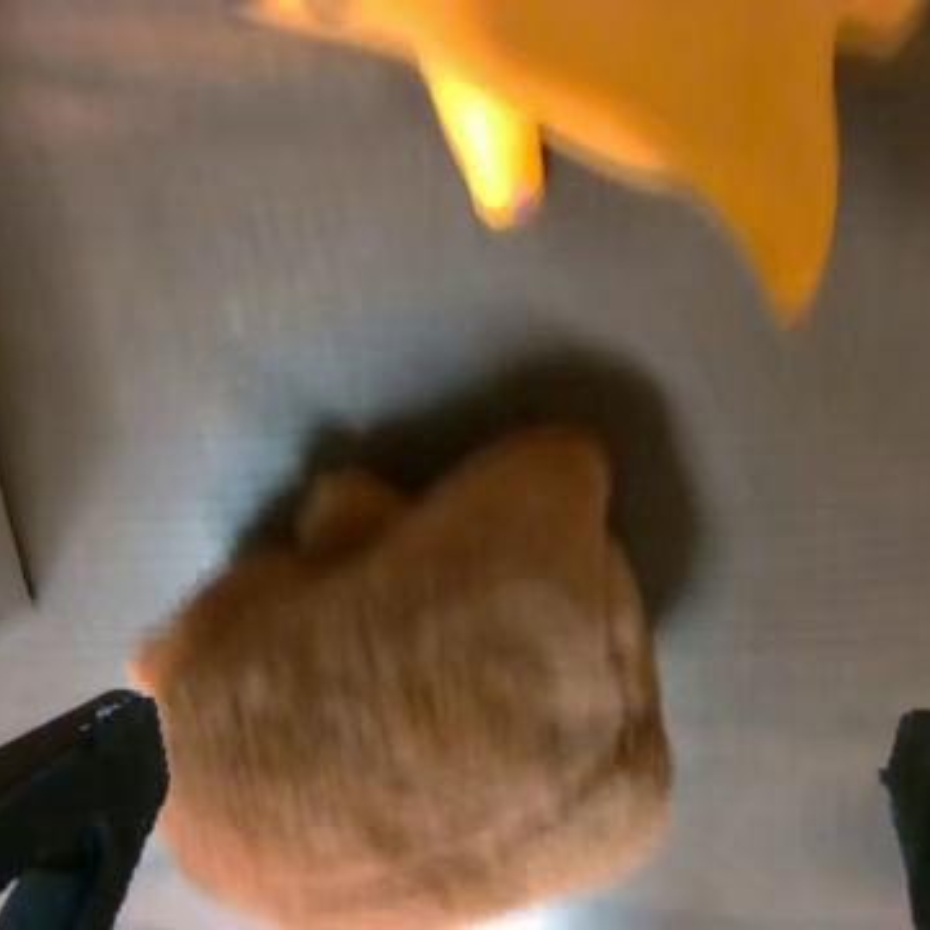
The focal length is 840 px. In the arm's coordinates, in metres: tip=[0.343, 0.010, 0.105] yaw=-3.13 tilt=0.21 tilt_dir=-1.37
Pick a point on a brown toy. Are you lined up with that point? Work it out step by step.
Brown toy: at (399, 680)
Where the gripper would land: (533, 585)
Offset right in the picture ~ -0.022 m
Offset up in the picture ~ -0.014 m
Picture right, in the arm's axes = (cos(yaw), sin(yaw)) = (cos(-3.13), sin(-3.13)) = (-1.000, -0.012)
Picture up, in the arm's axes = (-sin(yaw), cos(yaw)) = (0.012, -1.000)
Move = offset right * picture right + offset up * picture up = -0.022 * (-1.000, -0.012) + (-0.014) * (0.012, -1.000) = (0.022, 0.014) m
Target = tip + move = (0.343, 0.010) + (0.022, 0.014) = (0.365, 0.024) m
Distance to move = sqrt(0.022**2 + 0.014**2) = 0.026 m
Lined up (within 0.02 m)? 0.026 >= 0.02, so no
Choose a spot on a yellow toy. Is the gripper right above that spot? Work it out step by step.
Yellow toy: at (672, 89)
Where the gripper would land: (533, 585)
Offset right in the picture ~ 0.022 m
Offset up in the picture ~ 0.083 m
Picture right, in the arm's axes = (cos(yaw), sin(yaw)) = (cos(-3.13), sin(-3.13)) = (-1.000, -0.012)
Picture up, in the arm's axes = (-sin(yaw), cos(yaw)) = (0.012, -1.000)
Move = offset right * picture right + offset up * picture up = 0.022 * (-1.000, -0.012) + 0.083 * (0.012, -1.000) = (-0.021, -0.083) m
Target = tip + move = (0.343, 0.010) + (-0.021, -0.083) = (0.322, -0.073) m
Distance to move = sqrt((-0.021)**2 + (-0.083)**2) = 0.086 m
Lined up (within 0.02 m)? 0.086 >= 0.02, so no
